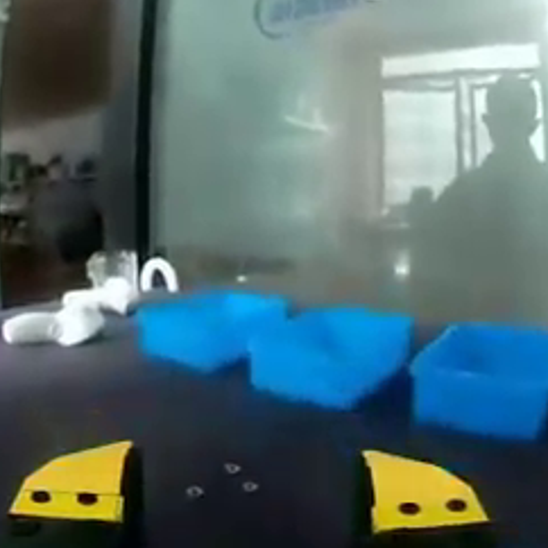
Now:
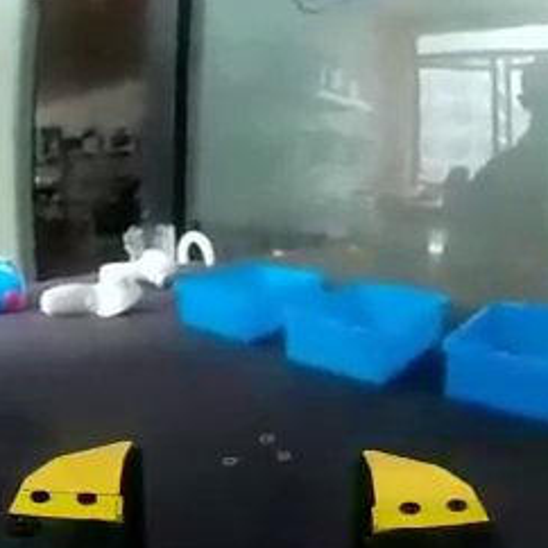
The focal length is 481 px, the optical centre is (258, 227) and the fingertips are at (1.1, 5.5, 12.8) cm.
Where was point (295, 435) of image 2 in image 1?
[261, 464]
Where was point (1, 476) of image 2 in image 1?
out of view
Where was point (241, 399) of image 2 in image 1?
[208, 426]
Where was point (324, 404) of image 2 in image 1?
[294, 429]
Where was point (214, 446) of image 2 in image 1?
[178, 476]
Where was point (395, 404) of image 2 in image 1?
[365, 427]
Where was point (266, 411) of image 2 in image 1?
[234, 437]
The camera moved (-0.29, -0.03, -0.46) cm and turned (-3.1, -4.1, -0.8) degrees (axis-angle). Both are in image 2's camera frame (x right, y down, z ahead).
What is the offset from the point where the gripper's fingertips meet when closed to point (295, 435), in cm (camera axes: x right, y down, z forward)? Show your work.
In image 1: (261, 464)
Lens distortion: too large to triangulate
Depth ~ 31.5 cm
Right of the camera ~ 2.6 cm
Down from the camera ~ 14.6 cm
Offset = (right, down, depth) - fingertips = (2.6, 14.6, 31.5) - (1.1, 5.5, 12.8) = (1.5, 9.1, 18.7) cm
Is that point where the fingertips would close? no
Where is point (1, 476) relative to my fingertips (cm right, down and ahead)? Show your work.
In image 1: out of view, so can't triangulate
Depth ~ 23.8 cm
Right of the camera ~ -16.0 cm
Down from the camera ~ 15.5 cm
Offset = (right, down, depth) - fingertips = (-16.0, 15.5, 23.8) - (1.1, 5.5, 12.8) = (-17.1, 10.0, 11.0) cm
Is that point where the fingertips would close? no
